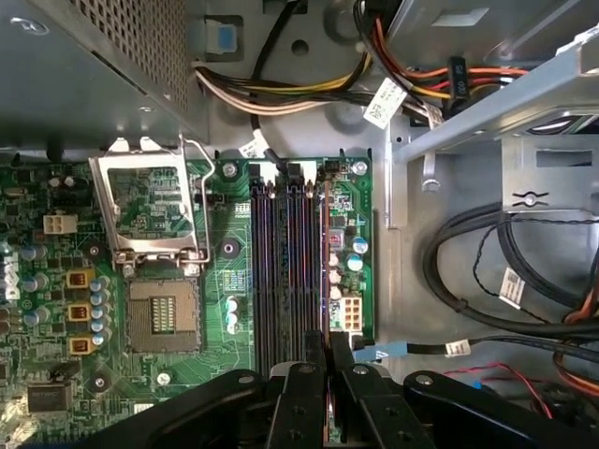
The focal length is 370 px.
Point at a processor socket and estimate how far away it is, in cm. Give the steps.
Location: (160, 312)
Edge pixels: (127, 316), (198, 316)
Size in pixels = 198 - 127 = 71 px
Physical size ~ 3.9 cm
Depth = focal length * physical size / size in pixels = 370 * 3.9 / 71 = 20.3 cm
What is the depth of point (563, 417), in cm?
19.3
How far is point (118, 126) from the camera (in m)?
0.162
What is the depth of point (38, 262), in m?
0.205
